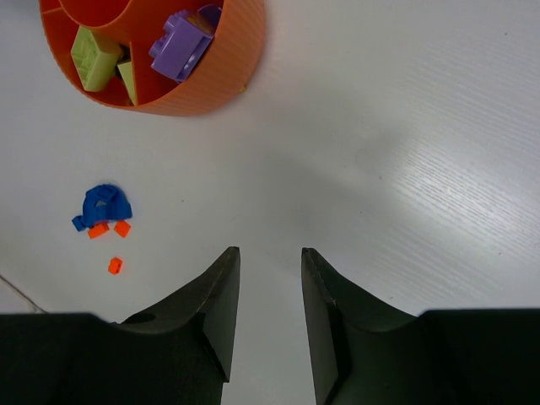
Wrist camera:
[request] What is the forward (approach-axis) distance from the jaw tips to the pale yellow-green lego @ (126,67)? (Unit: cm)
[reply] 14.0 cm
[request] Lateral shift needed to align the end effector with the small orange brick @ (99,228)? (Unit: cm)
[reply] Left 18.9 cm
[request] from the fingertips, is the round orange tray @ (133,23) under 20 cm away
[reply] Yes
[request] quick check: the pale yellow-green lego @ (126,67) left or right of the tool tip
[reply] Left
